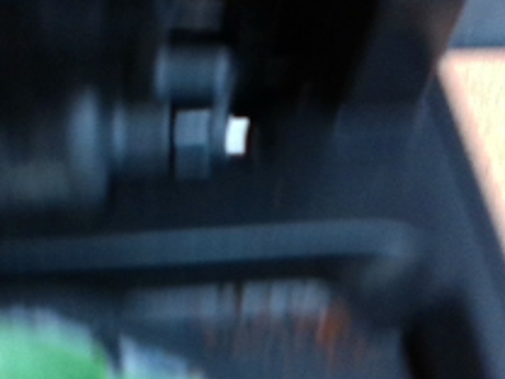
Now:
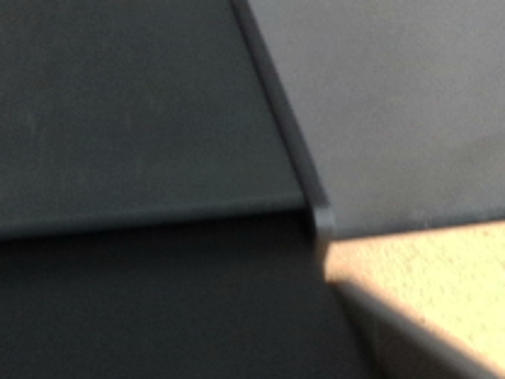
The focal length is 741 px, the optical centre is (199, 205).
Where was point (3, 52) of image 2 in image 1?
out of view
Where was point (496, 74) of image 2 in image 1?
out of view
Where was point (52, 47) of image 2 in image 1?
out of view
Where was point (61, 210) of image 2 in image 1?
out of view
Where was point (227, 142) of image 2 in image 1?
out of view
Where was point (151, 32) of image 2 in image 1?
out of view
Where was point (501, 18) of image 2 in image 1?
out of view
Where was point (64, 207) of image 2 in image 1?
out of view
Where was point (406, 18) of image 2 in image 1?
out of view
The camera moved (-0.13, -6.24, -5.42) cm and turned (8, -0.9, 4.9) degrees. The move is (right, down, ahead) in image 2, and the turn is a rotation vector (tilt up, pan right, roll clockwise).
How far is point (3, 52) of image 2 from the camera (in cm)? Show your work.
In image 1: out of view, so can't triangulate
Estimated depth ≈ 20.4 cm
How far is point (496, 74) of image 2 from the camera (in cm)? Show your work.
In image 1: out of view, so can't triangulate
Estimated depth ≈ 51.7 cm
